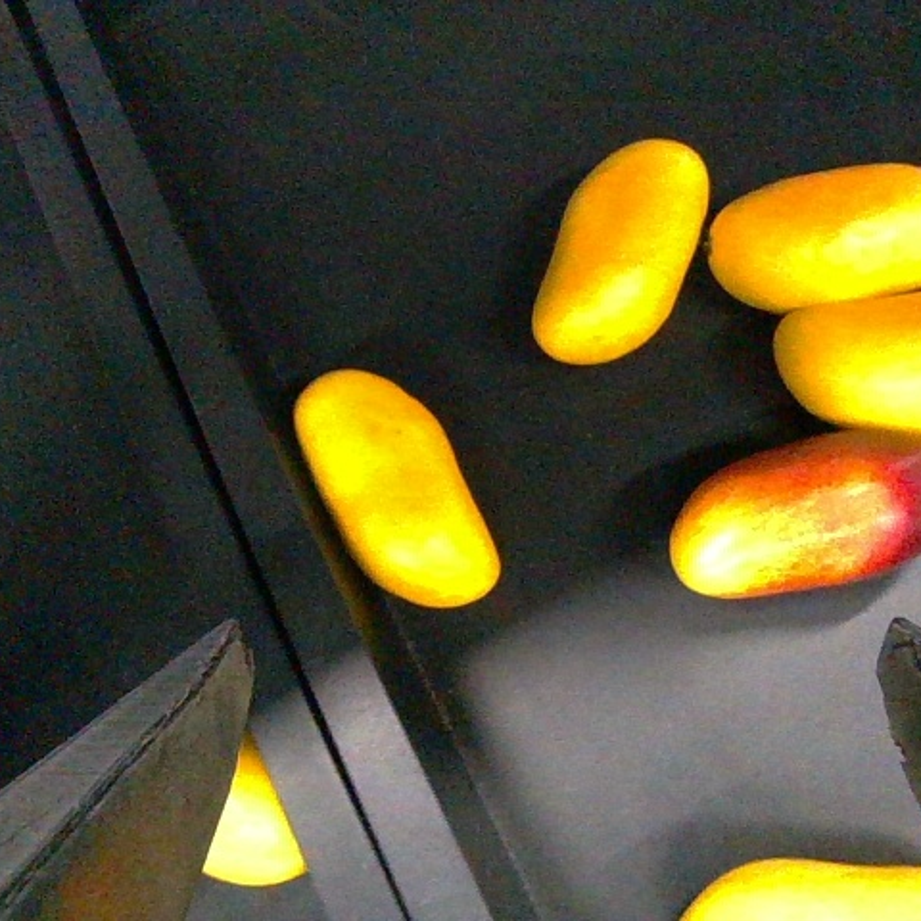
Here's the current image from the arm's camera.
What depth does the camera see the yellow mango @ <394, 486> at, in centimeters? That's 32.7 cm.
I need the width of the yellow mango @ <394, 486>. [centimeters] It's about 6.0 cm across.
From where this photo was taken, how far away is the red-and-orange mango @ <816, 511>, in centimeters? Around 29.1 cm.
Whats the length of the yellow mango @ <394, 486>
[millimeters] I'd say 117 mm.
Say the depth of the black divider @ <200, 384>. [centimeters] 34.3 cm.
